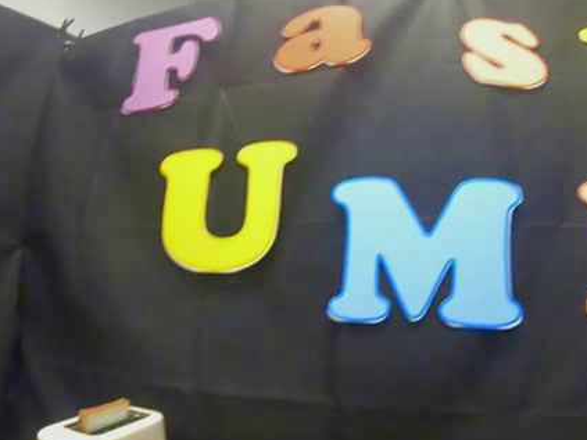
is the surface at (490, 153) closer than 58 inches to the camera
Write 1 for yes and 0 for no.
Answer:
1
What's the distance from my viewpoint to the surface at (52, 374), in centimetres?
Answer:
96.3 centimetres.
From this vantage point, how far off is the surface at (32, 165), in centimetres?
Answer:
109.9 centimetres.
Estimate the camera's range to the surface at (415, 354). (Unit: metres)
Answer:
0.733 metres.
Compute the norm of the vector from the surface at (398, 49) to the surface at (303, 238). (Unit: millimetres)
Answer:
508 millimetres.
